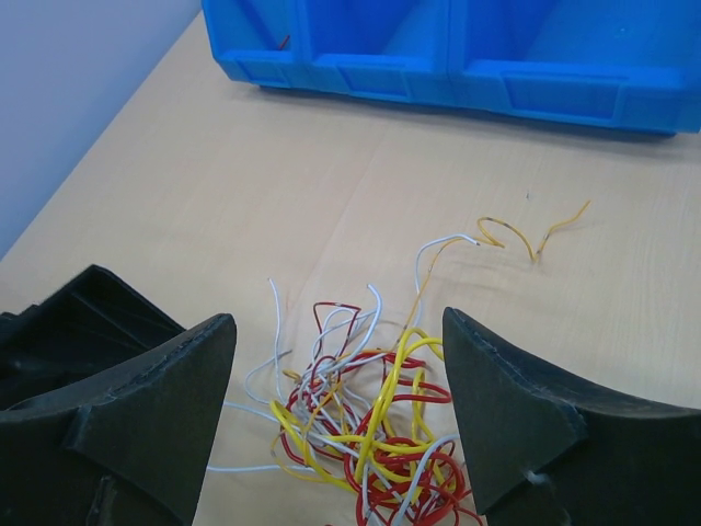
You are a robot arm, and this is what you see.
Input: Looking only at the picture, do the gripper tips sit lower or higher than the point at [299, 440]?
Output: higher
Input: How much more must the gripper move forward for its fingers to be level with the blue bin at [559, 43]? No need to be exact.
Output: 0.27 m
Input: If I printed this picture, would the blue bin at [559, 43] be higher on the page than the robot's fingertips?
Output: yes
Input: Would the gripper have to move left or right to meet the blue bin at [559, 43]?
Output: right
